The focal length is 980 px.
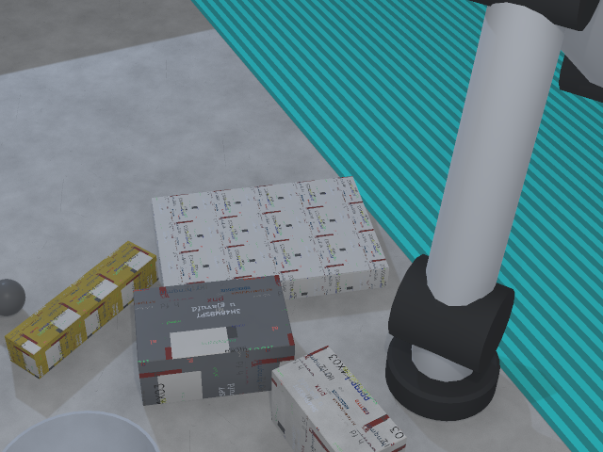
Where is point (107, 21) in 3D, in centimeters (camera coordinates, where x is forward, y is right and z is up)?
(154.7, -30.5, 32.3)

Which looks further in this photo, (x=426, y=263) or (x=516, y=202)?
(x=426, y=263)

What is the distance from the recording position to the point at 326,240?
1117 millimetres

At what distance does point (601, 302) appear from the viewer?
1999mm

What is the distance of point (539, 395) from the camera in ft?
5.940

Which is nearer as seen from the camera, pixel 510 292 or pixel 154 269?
pixel 510 292

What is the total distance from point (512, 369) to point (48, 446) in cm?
114.9

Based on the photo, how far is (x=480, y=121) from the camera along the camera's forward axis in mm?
815

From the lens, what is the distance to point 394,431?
33.73 inches

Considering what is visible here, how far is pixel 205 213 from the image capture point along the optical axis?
3.770ft

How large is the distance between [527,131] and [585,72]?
196 millimetres

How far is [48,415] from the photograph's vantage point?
955mm

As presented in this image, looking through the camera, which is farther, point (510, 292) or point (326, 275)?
point (326, 275)

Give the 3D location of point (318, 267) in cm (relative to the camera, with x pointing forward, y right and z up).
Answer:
(108.2, 1.9, -4.6)

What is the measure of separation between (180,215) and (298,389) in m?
0.332

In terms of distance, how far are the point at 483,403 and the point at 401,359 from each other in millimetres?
90

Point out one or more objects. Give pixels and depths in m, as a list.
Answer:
- box (81, 309): 1.012 m
- book (272, 237): 1.119 m

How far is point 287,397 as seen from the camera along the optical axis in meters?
0.896
